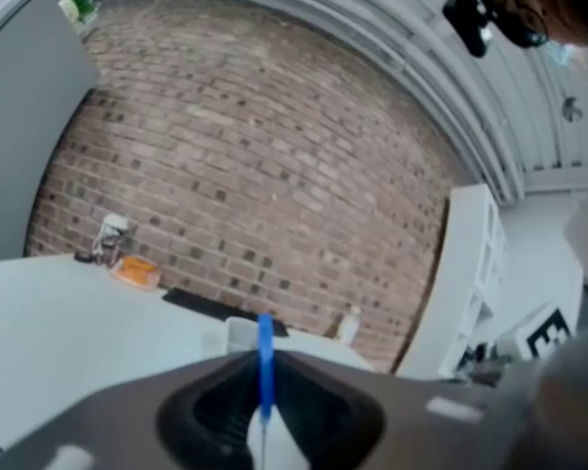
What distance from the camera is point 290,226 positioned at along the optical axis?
72.5 cm

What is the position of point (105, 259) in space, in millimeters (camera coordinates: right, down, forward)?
(-618, 59, 403)

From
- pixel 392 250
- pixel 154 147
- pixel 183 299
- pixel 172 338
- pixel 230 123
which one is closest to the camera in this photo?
pixel 172 338

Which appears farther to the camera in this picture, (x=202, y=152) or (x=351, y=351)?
(x=351, y=351)

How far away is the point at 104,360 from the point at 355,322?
0.831m

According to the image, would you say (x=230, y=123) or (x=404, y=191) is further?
(x=404, y=191)

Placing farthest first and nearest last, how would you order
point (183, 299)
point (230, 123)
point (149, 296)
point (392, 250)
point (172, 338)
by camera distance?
point (392, 250) > point (230, 123) > point (183, 299) > point (149, 296) > point (172, 338)

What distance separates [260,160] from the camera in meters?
0.692

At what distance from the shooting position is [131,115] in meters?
0.503

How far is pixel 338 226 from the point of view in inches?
31.89

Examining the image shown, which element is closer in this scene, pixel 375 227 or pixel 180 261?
pixel 180 261

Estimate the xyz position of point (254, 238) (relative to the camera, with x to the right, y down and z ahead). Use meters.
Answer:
(-0.148, 0.012, 0.670)

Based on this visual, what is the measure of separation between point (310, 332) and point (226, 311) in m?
0.412

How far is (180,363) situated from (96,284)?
0.357 metres

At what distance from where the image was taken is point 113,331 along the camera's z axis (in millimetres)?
214

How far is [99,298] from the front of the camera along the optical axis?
26.6 centimetres

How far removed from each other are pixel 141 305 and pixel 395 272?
1132mm

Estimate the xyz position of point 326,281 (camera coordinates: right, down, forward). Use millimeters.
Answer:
(145, 202, 779)

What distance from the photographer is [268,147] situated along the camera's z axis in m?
0.707

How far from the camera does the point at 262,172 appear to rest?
69.3cm

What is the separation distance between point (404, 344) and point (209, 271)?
128.2cm

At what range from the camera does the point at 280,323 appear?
62.0 centimetres

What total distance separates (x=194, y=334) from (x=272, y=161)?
0.662 m
